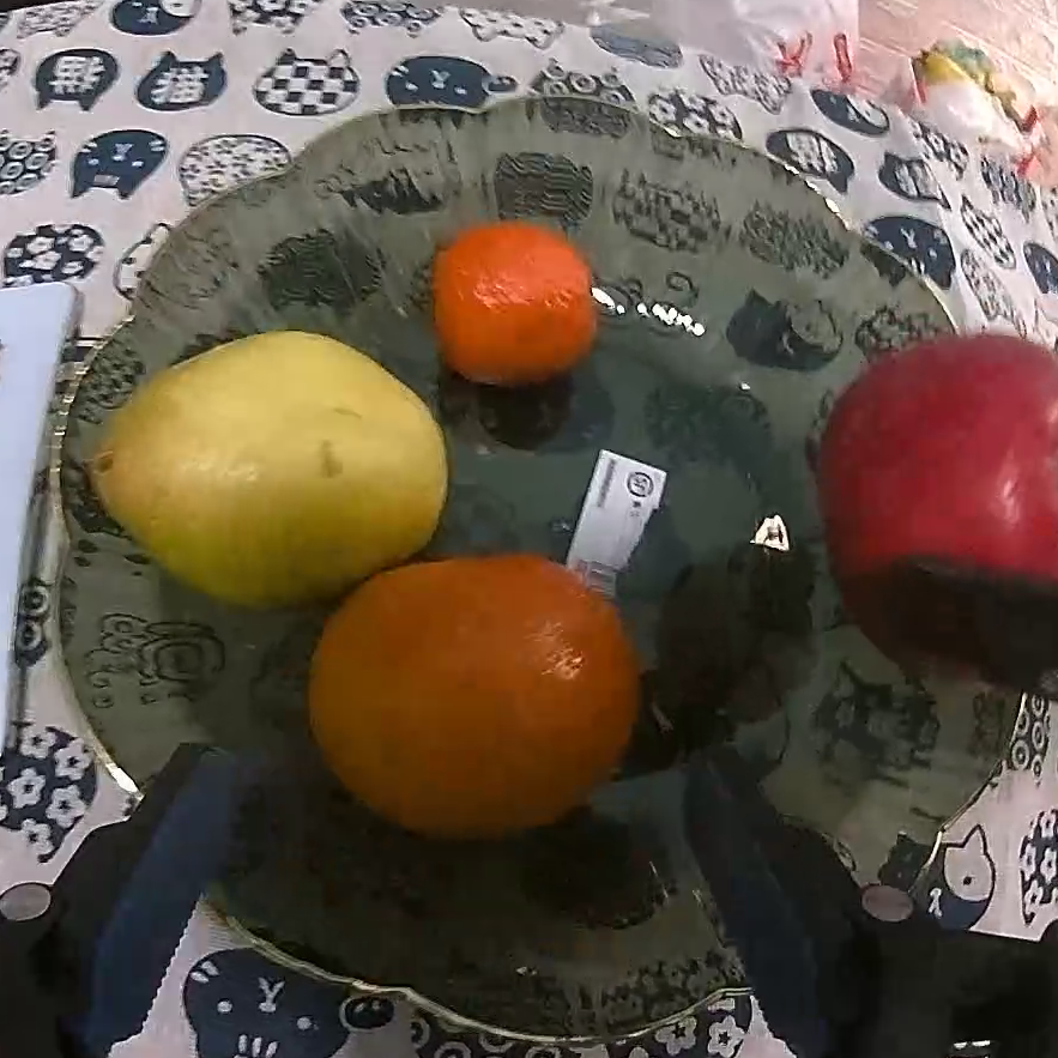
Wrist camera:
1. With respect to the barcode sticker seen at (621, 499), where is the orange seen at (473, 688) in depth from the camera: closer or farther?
Closer
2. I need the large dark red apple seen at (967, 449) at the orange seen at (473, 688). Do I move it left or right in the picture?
Left
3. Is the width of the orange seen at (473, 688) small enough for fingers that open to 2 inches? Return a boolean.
False
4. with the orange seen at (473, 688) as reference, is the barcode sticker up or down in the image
Up
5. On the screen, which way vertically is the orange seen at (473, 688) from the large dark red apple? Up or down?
Down
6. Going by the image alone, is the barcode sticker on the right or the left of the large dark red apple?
Left
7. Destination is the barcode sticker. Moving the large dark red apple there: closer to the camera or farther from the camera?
Farther
